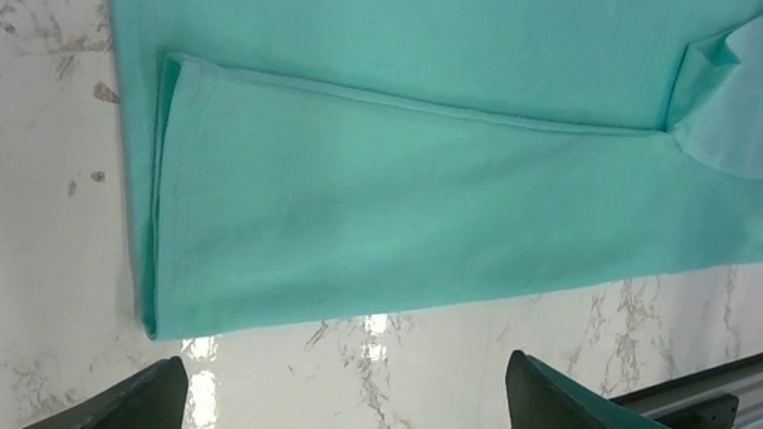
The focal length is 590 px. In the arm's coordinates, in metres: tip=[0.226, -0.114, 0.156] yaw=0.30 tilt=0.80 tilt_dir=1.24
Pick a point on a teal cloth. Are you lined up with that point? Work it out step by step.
Teal cloth: pixel (376, 122)
Going straight down, the gripper lands at: (182, 264)
Gap right in the picture ≈ 0.107 m
Gap up in the picture ≈ 0.064 m
Picture right, in the arm's axes = (cos(yaw), sin(yaw)) = (cos(0.30), sin(0.30)) = (0.955, 0.296)
Picture up, in the arm's axes = (-sin(yaw), cos(yaw)) = (-0.296, 0.955)
Move = gap right × picture right + gap up × picture up = 0.107 × (0.955, 0.296) + 0.064 × (-0.296, 0.955) = (0.083, 0.093) m
New position = tip + move = (0.226, -0.114) + (0.083, 0.093) = (0.309, -0.021) m
Length of the move = √(0.083² + 0.093²) = 0.125 m
Lined up (within 0.02 m)? 0.125 ≥ 0.02, so no
